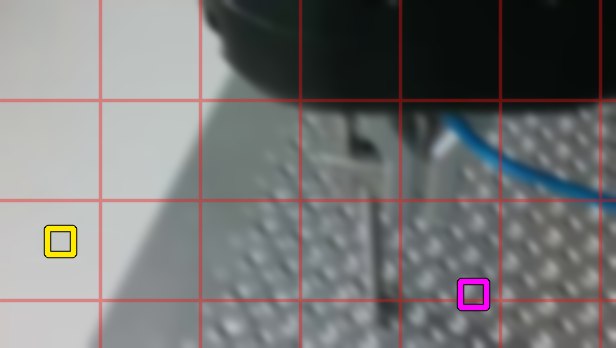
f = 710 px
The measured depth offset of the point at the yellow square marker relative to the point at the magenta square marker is 94 cm.
